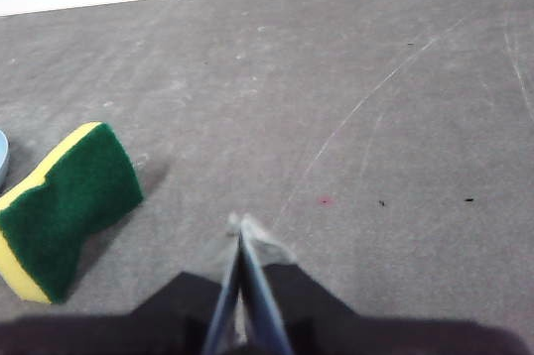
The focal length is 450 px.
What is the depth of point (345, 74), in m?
0.444
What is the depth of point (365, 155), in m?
0.337
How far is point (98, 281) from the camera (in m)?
0.277
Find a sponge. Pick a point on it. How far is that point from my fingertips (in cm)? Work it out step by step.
Where the fingertips would meet: pixel (240, 229), depth: about 13.4 cm
Sponge: pixel (31, 233), depth: about 24.5 cm
Forward = object depth - fingertip depth = 24.5 - 13.4 = 11.1 cm
Right of the fingertips: about -11.4 cm
Down from the fingertips: about 2.3 cm
Total distance = sqrt(forward^2 + right^2 + down^2) = sqrt(11.1^2 + (-11.4)^2 + 2.3^2) = 16.1 cm
